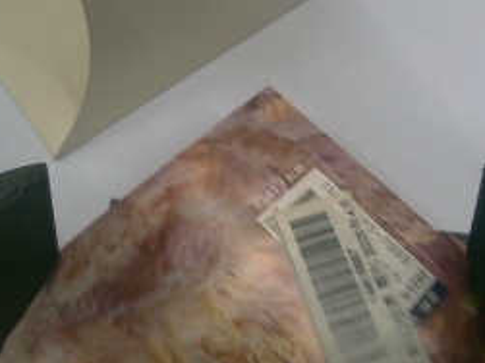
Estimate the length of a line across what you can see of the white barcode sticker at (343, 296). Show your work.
Actual size ~ 1.6 cm
Edge pixels: (309, 311), (376, 282)
Size in pixels = sqrt((376 - 309)**2 + (311 - 282)**2) = 73 px
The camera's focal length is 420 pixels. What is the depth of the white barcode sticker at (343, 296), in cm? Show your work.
Depth = focal length * actual size / size in pixels = 420 * 1.6 / 73 = 9.2 cm
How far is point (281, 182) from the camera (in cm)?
10.1
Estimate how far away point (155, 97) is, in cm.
15.1
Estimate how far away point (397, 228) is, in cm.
9.5
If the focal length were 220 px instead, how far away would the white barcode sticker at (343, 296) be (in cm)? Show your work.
Depth = focal length * actual size / size in pixels = 220 * 1.6 / 73 = 4.8 cm
